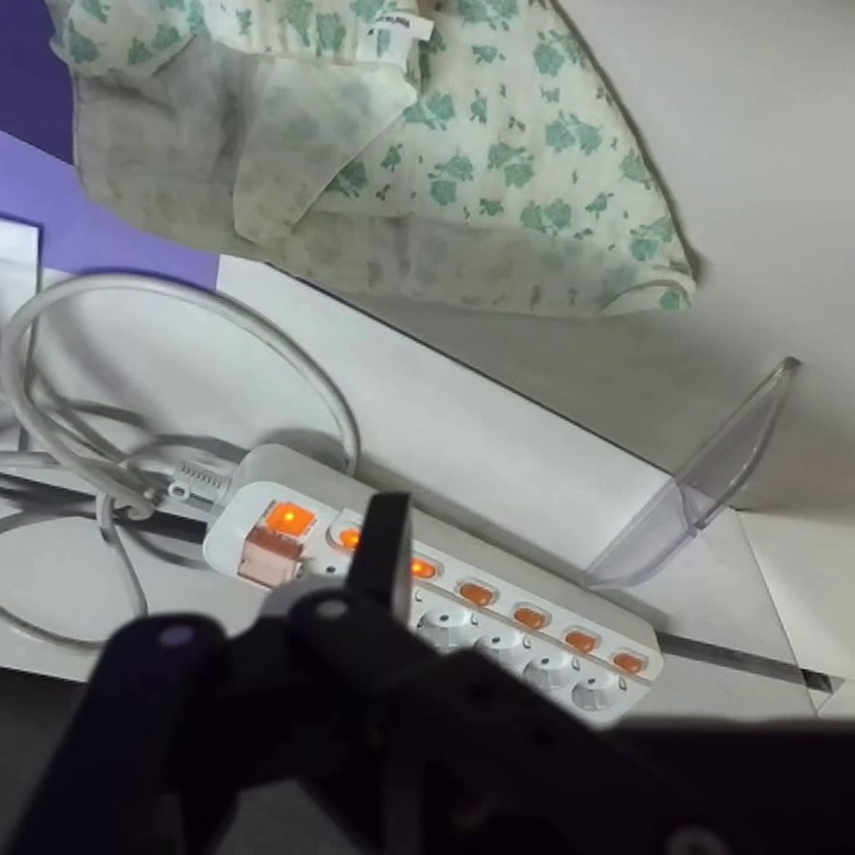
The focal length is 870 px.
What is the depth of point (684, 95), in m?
0.42
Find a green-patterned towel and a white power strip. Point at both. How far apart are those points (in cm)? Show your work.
Green-patterned towel: pixel (379, 144), depth ≈ 42.2 cm
White power strip: pixel (495, 607), depth ≈ 54.7 cm
Difference in the image plane ≈ 25.6 cm
Depth difference = 54.7 - 42.2 = 12.5 cm
Distance = sqrt(difference in the image plane^2 + depth difference^2) = sqrt(25.6^2 + 12.5^2) = 28.5 cm
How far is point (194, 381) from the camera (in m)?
0.49
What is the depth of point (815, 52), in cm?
41.0
